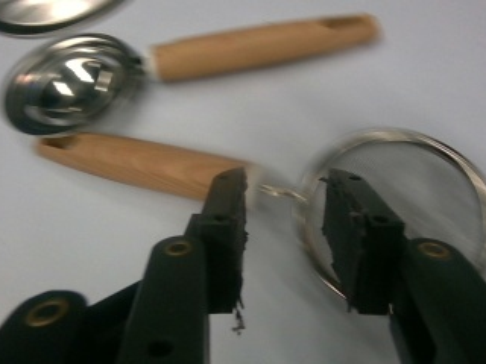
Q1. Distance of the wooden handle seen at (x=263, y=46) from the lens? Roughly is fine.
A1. Looks like 0.17 m.

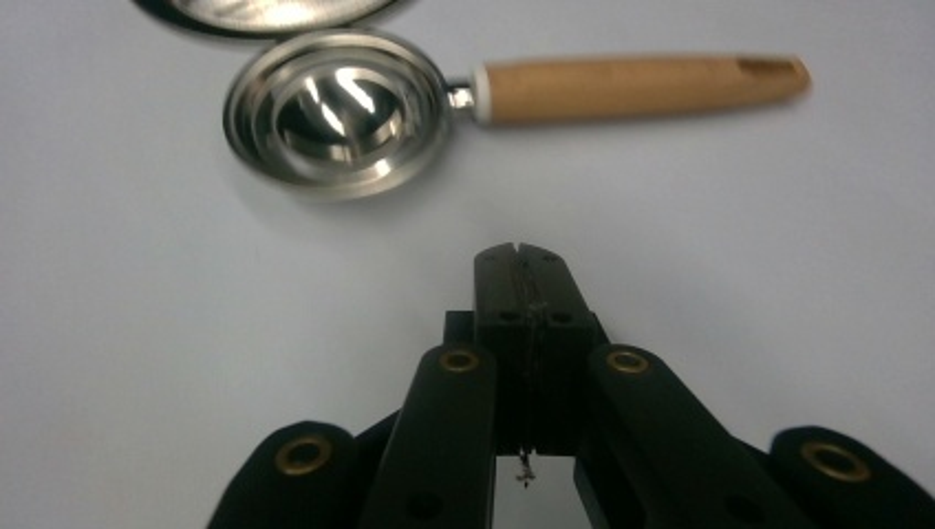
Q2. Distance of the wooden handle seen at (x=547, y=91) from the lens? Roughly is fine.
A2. Looks like 0.16 m.

